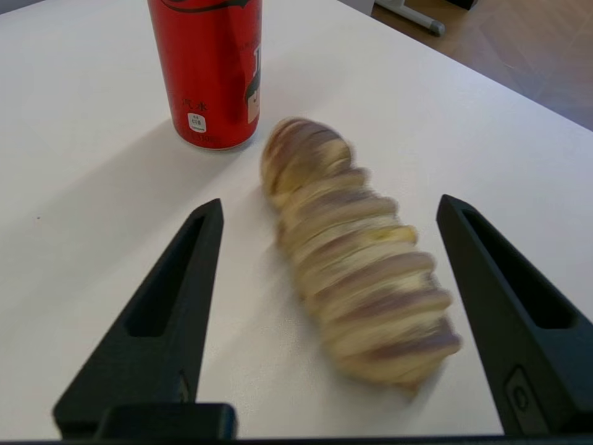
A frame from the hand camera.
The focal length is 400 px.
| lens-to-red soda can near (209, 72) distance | 8 inches |
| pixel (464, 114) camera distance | 12 inches |
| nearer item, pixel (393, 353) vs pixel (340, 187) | pixel (393, 353) |
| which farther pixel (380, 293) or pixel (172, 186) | pixel (172, 186) |
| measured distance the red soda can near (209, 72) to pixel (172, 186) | 3 inches |
